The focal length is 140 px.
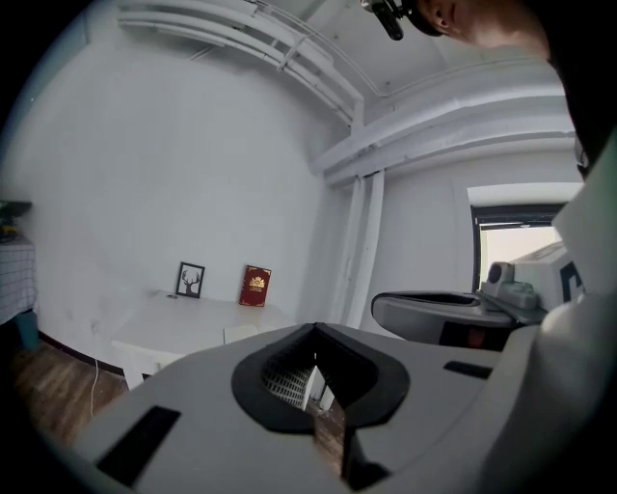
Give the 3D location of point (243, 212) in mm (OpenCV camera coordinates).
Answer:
(-440, -231, 903)

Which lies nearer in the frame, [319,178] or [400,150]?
[400,150]

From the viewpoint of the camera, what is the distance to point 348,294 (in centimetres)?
95.3

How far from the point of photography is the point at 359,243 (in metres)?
1.001

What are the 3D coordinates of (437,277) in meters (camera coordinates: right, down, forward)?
(0.733, 0.172, 0.674)

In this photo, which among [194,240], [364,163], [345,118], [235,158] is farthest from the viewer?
[345,118]

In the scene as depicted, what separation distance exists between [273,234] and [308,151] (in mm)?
834

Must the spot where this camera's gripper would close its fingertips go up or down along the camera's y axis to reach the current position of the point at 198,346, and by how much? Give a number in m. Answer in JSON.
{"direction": "down", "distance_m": 0.267}

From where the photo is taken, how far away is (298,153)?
1.132 meters

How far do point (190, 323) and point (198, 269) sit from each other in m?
0.384

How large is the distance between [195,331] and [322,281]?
3.326ft

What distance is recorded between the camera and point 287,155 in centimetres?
107.5

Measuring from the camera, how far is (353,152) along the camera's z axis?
2.972ft

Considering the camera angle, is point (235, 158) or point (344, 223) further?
point (344, 223)

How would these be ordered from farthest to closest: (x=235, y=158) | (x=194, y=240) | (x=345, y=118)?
(x=345, y=118) > (x=235, y=158) > (x=194, y=240)

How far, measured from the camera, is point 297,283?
1.138 meters

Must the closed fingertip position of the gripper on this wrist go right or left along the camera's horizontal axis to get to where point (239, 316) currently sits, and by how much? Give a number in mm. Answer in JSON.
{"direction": "left", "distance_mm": 377}

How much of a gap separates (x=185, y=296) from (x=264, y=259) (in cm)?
55.8

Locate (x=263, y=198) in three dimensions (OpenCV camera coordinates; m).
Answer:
(-0.328, -0.351, 0.980)

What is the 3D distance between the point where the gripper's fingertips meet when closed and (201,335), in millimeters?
574

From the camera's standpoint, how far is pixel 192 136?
2.144 ft

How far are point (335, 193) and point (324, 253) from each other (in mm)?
608

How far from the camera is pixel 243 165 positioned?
0.881 metres

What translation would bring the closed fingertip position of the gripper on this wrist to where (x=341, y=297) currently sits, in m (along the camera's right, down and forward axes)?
(0.215, 0.297, 0.865)

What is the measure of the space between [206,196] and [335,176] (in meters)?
1.017

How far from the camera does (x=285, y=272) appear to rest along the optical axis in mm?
1084

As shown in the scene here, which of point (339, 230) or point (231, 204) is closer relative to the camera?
point (231, 204)
